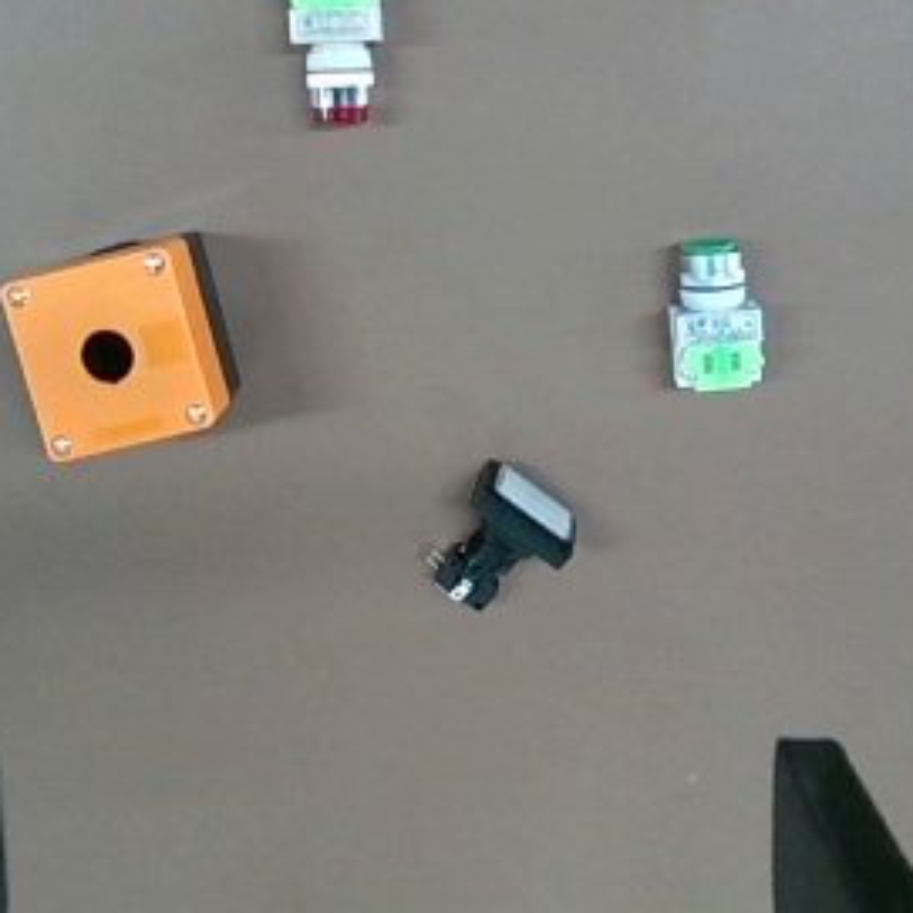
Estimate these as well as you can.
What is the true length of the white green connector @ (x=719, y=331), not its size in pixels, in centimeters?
6.4

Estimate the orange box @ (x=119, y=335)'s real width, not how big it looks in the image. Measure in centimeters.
8.1

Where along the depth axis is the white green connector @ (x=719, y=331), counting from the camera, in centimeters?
56.1

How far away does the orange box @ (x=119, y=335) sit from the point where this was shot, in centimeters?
53.6

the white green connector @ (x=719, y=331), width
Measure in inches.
1.6

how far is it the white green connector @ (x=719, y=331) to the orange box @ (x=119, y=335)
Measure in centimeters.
25.2

